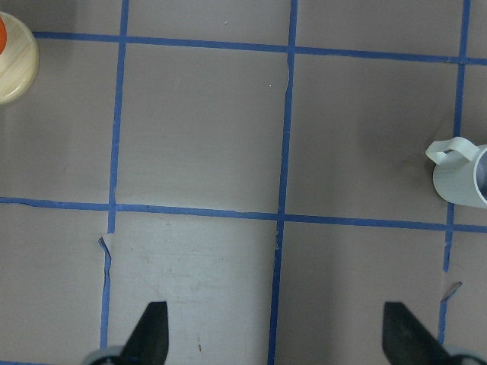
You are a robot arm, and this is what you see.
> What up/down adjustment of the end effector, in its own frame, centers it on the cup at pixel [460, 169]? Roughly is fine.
5cm up
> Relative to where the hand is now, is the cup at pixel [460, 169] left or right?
Right
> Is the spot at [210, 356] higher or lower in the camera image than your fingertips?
Lower
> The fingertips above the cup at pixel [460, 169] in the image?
No
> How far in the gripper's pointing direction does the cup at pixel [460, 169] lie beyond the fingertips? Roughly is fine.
About 27cm
